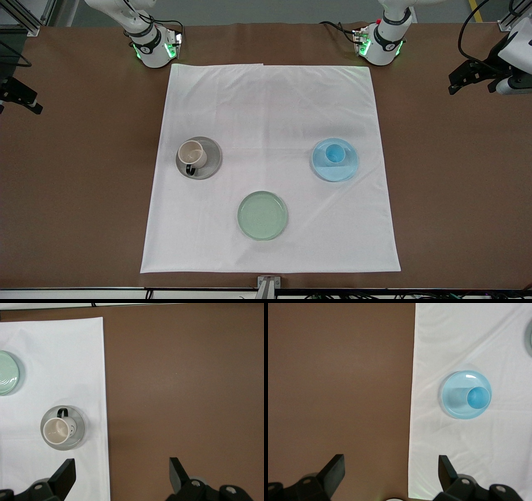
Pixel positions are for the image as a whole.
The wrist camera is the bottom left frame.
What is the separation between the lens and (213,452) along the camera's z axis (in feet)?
2.078

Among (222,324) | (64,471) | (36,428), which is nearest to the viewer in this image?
(64,471)

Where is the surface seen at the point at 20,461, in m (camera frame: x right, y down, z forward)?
(-0.471, 0.248, 0.664)

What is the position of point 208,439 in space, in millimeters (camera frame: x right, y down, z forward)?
(299, 149, 633)

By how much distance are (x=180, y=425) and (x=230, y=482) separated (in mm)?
305

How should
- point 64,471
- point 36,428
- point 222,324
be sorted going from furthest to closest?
point 36,428 → point 222,324 → point 64,471

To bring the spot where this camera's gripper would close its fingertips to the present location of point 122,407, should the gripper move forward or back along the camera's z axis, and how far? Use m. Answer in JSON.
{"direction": "forward", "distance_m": 0.477}

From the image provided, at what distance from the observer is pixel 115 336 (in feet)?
2.070

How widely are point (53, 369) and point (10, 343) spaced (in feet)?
0.681

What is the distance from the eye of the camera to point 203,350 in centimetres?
62.0

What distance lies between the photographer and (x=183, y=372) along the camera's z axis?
62.6 centimetres

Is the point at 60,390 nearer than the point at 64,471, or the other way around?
the point at 64,471

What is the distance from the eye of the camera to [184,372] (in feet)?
2.055

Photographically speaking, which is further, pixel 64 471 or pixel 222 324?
pixel 222 324

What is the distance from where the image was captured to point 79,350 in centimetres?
63.8

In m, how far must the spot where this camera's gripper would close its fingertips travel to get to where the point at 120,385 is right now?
0.492

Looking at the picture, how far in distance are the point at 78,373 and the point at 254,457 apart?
77.9 cm

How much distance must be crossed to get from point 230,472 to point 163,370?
491 mm

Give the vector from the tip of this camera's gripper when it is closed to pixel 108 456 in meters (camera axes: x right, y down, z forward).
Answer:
(-0.089, 0.161, 0.486)

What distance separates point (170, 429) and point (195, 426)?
0.099 metres

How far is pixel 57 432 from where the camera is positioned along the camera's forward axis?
64.2 centimetres

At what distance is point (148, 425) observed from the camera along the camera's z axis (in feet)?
2.097

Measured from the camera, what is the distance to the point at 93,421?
0.647m

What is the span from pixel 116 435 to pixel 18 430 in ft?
1.360

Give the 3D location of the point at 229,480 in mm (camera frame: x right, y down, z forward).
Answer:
(388, 313, 635)

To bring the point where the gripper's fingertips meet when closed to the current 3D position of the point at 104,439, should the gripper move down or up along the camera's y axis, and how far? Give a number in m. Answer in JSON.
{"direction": "down", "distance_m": 0.089}
